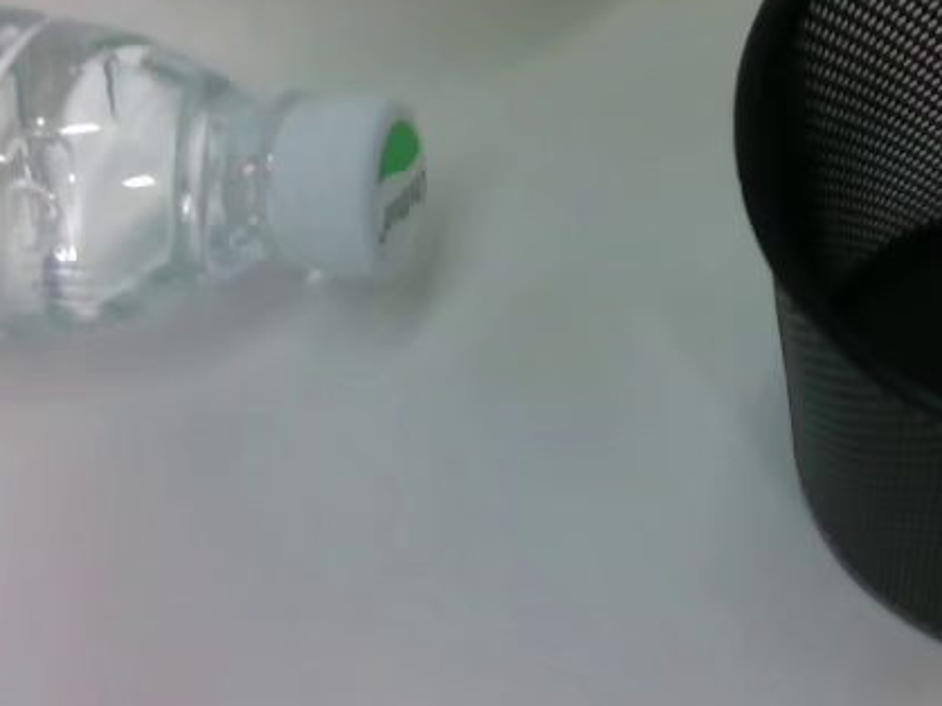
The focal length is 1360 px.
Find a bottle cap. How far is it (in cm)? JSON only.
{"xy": [349, 156], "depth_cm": 22.6}
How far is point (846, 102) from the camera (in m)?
0.192
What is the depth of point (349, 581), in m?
0.234
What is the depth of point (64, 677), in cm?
23.3
